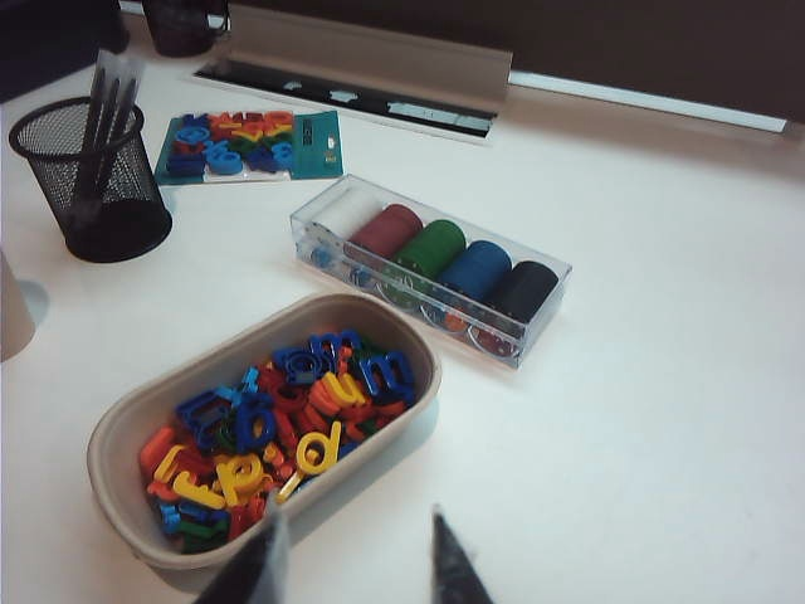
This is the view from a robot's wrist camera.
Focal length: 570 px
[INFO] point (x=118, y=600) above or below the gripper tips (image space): Below.
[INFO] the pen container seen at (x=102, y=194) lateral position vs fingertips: 22 cm left.
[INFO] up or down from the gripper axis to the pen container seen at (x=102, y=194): Down.
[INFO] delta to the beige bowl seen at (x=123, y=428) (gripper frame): 15 cm left, 14 cm down, 16 cm forward.
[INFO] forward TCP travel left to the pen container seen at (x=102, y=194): 33 cm.
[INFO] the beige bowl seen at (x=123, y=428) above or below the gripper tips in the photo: Above.
